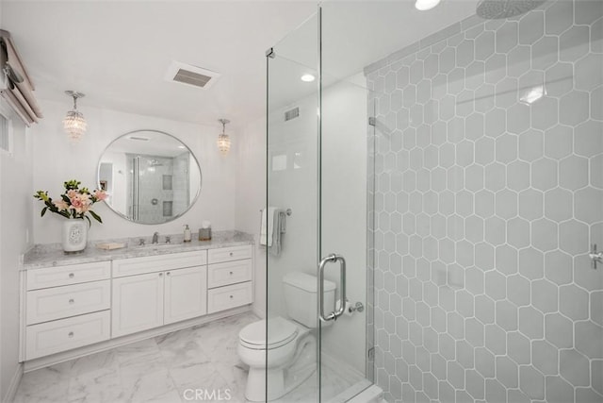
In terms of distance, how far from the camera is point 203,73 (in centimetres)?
206

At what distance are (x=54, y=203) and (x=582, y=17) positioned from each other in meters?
3.50

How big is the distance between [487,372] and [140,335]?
107 inches

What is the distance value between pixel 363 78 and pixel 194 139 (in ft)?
7.94

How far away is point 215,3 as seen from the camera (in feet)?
4.40

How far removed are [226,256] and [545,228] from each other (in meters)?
2.69

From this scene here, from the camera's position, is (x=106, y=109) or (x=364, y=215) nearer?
(x=364, y=215)

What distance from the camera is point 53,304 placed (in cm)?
217

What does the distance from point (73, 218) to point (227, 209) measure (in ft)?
5.07

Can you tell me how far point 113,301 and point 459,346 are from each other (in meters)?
2.59

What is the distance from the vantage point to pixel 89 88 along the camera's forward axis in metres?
2.31

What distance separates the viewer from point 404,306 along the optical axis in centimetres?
150

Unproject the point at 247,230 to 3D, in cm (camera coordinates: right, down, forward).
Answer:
(-66, 35, 344)

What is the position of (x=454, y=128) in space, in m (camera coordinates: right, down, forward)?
(0.68, -0.32, 1.27)

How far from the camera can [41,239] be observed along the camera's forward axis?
255 cm

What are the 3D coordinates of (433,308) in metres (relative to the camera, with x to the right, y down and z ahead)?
(0.65, 0.52, 1.39)

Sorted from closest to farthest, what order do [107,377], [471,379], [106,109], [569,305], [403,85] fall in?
[569,305] < [471,379] < [403,85] < [107,377] < [106,109]

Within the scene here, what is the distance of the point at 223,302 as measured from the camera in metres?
3.04

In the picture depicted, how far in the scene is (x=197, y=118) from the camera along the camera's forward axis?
3.18 metres

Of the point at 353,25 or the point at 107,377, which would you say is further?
the point at 107,377

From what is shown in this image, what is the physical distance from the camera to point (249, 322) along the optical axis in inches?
119

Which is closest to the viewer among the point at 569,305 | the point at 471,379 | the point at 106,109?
the point at 569,305

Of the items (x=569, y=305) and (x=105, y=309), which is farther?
(x=105, y=309)
